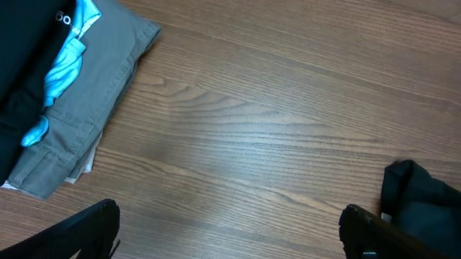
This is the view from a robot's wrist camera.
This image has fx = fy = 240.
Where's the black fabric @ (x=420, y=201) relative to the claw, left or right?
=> Right!
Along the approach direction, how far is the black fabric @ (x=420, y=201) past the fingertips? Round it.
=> Roughly 20 cm ahead of the tips.
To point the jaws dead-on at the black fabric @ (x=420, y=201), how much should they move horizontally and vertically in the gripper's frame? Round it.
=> Move 29 cm right and 18 cm down.
